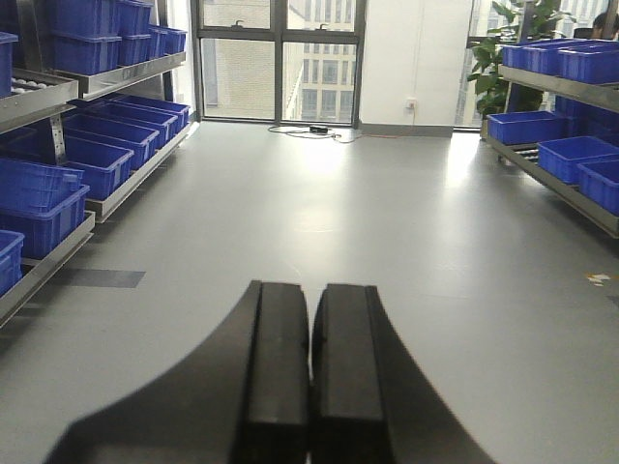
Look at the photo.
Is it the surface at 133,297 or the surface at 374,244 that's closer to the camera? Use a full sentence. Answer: Of the surface at 133,297 and the surface at 374,244, the camera is closer to the surface at 133,297.
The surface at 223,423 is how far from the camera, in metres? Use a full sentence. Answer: The surface at 223,423 sits 0.07m from the camera.
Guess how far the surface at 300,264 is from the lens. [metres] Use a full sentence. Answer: The camera's distance to the surface at 300,264 comes out to 2.12m.
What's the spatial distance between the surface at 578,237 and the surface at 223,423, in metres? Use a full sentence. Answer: The distance from the surface at 578,237 to the surface at 223,423 is 2.86m.
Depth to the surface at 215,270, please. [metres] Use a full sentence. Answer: The image puts the surface at 215,270 at a depth of 2.07m.
